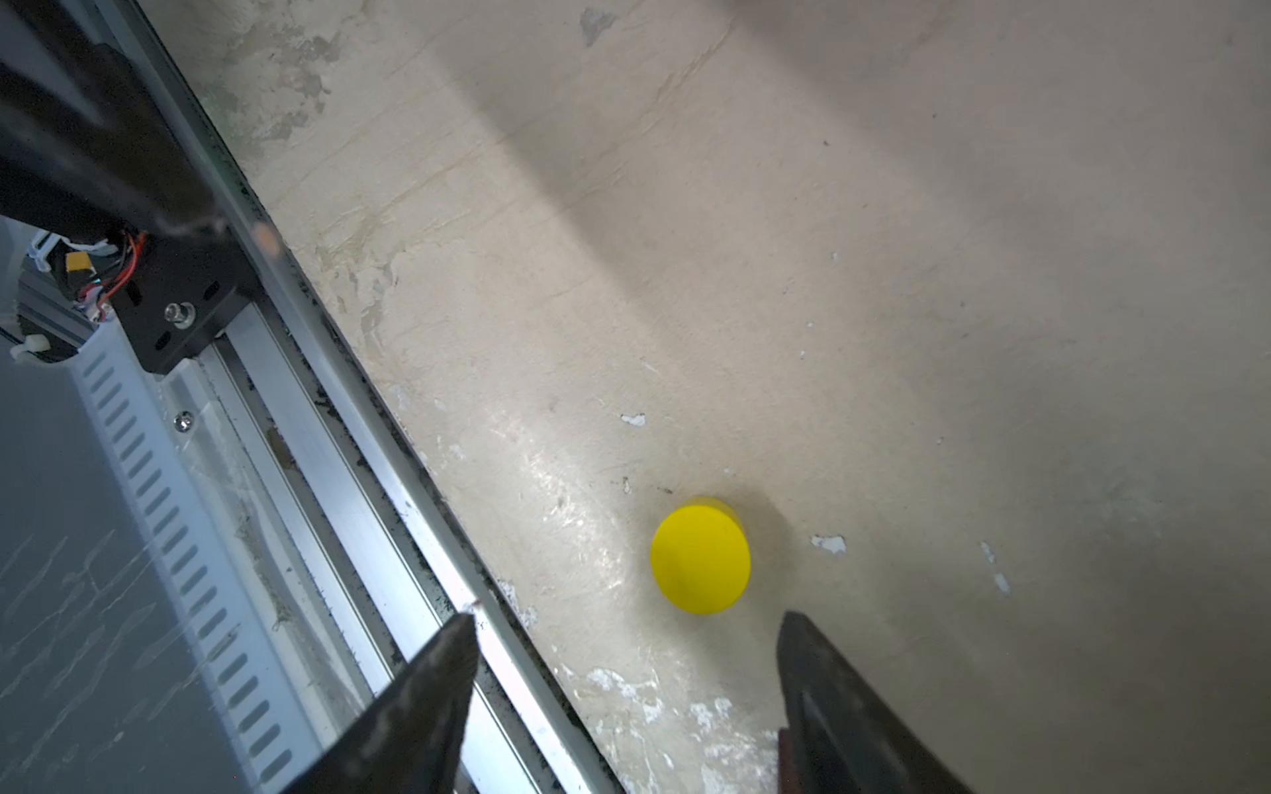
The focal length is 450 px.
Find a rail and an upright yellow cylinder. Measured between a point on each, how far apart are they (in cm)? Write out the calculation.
Rail: pixel (385, 440), depth ≈ 20.3 cm
Upright yellow cylinder: pixel (700, 558), depth ≈ 13.6 cm
Offset across the image ≈ 13.4 cm
Depth offset = 20.3 - 13.6 = 6.7 cm
Distance = √(offset across the image² + depth offset²) = √(13.4² + 6.7²) = 15.0 cm
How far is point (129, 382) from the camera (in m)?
0.234
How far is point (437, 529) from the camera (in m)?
0.191
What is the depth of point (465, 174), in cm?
20.7
